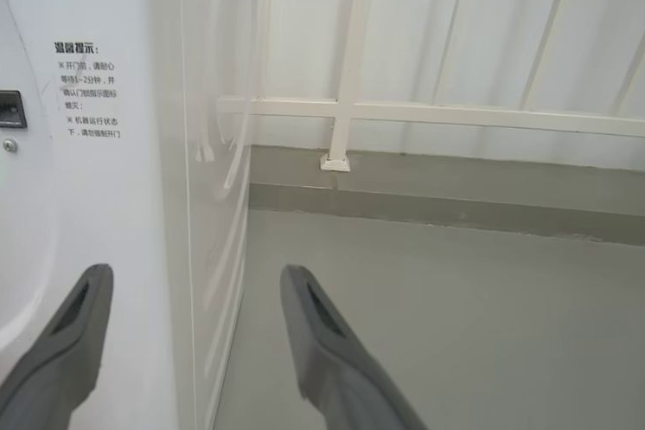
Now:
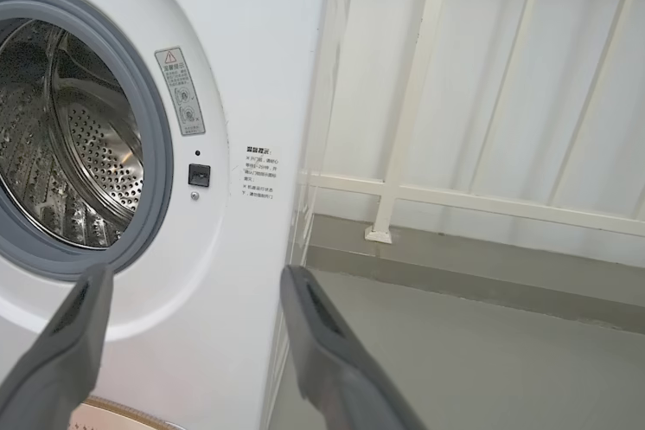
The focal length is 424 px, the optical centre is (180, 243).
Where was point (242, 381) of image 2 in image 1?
[144, 406]
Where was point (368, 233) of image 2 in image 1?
[324, 162]
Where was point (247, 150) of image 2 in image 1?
[57, 50]
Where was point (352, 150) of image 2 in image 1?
[298, 66]
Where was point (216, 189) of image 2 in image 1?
[37, 131]
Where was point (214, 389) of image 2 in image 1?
[111, 416]
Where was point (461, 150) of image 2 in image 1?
[420, 55]
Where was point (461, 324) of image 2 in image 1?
[430, 256]
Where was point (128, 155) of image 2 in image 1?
hidden
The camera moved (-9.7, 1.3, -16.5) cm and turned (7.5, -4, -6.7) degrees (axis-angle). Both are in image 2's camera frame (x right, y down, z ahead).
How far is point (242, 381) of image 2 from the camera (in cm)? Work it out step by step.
Match in image 1: (144, 406)
Lens distortion: small
Without the rotation = (144, 406) rotated by (-7.5, 4, 6.7) degrees = (149, 468)
Disparity in x = 149 − 242 = -93 px
Pixels from centre = 149 − 180 = -31 px
Depth = (focal length × move right − pixels from centre × move ahead) ÷ disparity = (424 × (-9.7) − (-31) × (-16.5)) ÷ (-93) = (-4112.8 − 511.5) ÷ (-93) = -4624.3 ÷ (-93) = 49.7 cm
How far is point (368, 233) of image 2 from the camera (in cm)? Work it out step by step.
Match in image 1: (324, 162)
Lens distortion: small
Without the rotation = (324, 162) rotated by (-7.5, 4, 6.7) degrees = (361, 236)
Disparity in x = 361 − 368 = -7 px, too small to triangulate
Depth ≈ 129.7 cm
